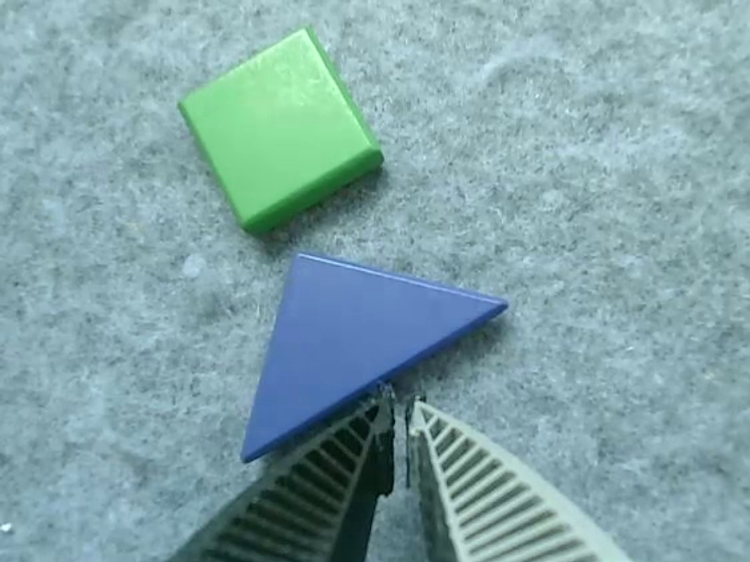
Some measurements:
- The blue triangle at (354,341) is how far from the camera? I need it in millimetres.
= 127
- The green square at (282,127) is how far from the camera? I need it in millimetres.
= 134
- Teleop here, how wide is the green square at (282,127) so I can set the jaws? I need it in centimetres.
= 3.5
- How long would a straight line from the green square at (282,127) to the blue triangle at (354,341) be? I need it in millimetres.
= 51
